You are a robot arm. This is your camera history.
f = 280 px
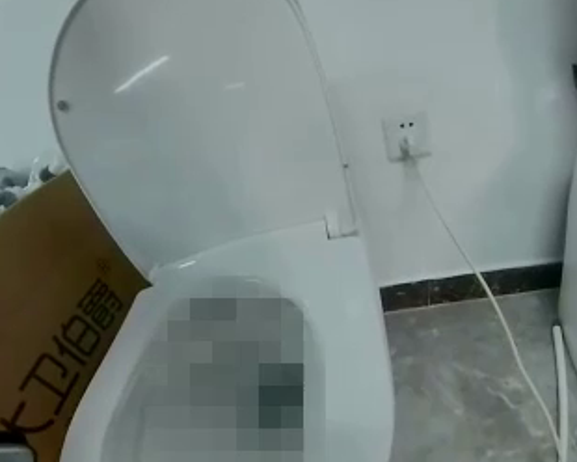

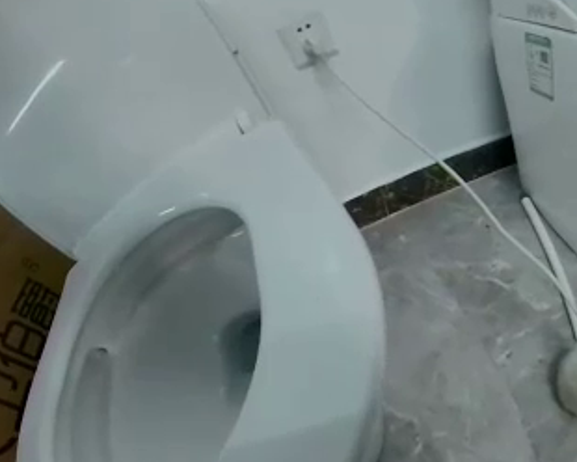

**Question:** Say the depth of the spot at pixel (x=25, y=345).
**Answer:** The camera is separated from the spot at pixel (x=25, y=345) by 0.288 m.

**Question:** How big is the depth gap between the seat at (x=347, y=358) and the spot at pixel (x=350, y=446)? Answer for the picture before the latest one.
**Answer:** Measured from the camera, the seat at (x=347, y=358) sits behind the spot at pixel (x=350, y=446) by 0.063 m.

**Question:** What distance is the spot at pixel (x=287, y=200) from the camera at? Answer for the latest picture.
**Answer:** From where the picture was taken, the spot at pixel (x=287, y=200) is about 0.200 m away.

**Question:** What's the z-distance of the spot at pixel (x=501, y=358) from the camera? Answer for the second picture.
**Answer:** The spot at pixel (x=501, y=358) appears at a camera distance of 0.386 m.

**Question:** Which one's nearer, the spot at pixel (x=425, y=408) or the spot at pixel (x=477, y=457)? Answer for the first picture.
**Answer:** Comparing how far the spot at pixel (x=425, y=408) and the spot at pixel (x=477, y=457) are from the camera, the nearer is the spot at pixel (x=477, y=457).

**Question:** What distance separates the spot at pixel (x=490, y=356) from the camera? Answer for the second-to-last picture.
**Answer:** From where the picture was taken, the spot at pixel (x=490, y=356) is about 0.545 m away.

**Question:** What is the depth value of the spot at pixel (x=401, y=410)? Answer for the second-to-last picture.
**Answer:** The spot at pixel (x=401, y=410) sits 0.493 m from the camera.

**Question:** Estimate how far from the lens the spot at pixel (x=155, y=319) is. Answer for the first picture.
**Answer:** The distance between the lens and the spot at pixel (x=155, y=319) is 0.343 m.

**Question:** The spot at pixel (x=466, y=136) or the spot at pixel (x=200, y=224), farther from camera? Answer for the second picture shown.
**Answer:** Of the spot at pixel (x=466, y=136) and the spot at pixel (x=200, y=224), the more remote from the camera is the spot at pixel (x=466, y=136).

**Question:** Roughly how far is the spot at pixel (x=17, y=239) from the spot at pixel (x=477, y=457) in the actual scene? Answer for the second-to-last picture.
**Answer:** The 3D distance between the spot at pixel (x=17, y=239) and the spot at pixel (x=477, y=457) comes to 0.874 m.

